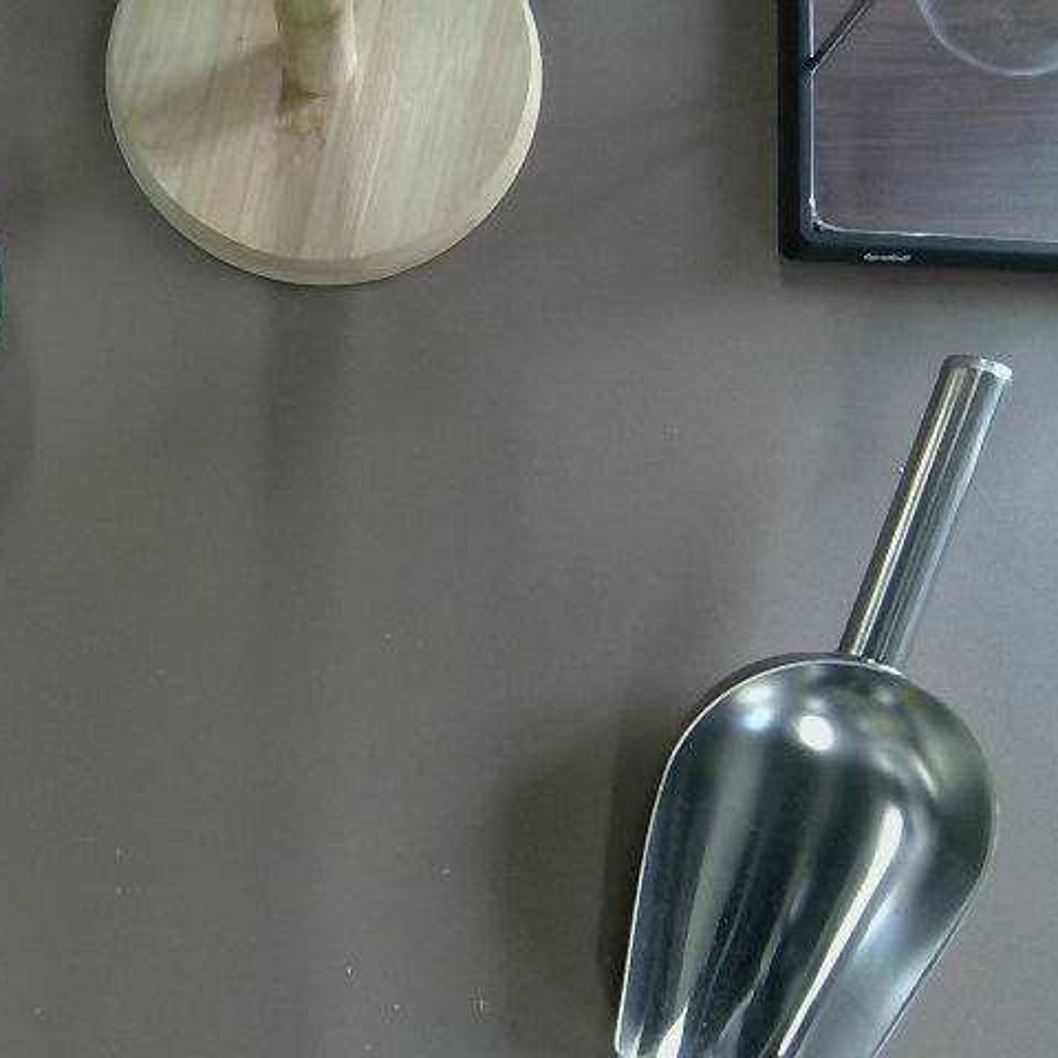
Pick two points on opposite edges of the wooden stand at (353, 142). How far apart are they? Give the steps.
True span ~ 14.0 cm
Endpoints: (120, 142), (530, 142)
Span in pixels = 530 - 120 = 410 px
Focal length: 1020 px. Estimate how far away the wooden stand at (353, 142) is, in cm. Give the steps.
Distance = focal length * true span / span in pixels = 1020 * 14.0 / 410 = 34.8 cm
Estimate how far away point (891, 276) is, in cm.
35.7
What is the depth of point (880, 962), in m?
0.30
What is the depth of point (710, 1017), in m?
0.31
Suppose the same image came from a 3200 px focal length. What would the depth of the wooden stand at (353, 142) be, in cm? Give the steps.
Distance = focal length * true span / span in pixels = 3200 * 14.0 / 410 = 109.3 cm
